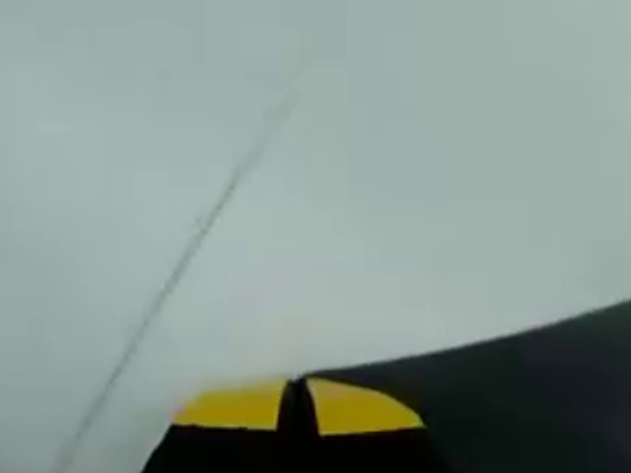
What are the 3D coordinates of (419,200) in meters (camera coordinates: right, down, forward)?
(0.037, -0.013, 0.164)

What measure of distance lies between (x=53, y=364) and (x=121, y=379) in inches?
0.78

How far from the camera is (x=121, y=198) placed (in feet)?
0.44

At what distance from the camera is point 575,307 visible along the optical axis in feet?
0.55

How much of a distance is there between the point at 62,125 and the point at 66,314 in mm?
64

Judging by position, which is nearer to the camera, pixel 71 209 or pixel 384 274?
pixel 71 209

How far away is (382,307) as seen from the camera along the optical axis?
14.4 centimetres

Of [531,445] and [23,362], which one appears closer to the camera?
[23,362]

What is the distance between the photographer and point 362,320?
14.1 cm

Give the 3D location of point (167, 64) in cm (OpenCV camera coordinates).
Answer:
(-5.4, -6.2, 15.6)

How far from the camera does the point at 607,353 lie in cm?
15.9

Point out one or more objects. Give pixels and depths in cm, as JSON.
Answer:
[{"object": "grey sleeve", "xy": [603, 404], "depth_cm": 15.0}]

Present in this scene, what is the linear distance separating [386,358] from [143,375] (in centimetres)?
7.1

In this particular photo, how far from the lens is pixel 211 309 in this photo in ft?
0.42

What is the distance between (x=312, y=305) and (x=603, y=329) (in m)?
0.12

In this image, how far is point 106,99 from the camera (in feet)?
0.47

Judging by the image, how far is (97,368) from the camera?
0.11 m
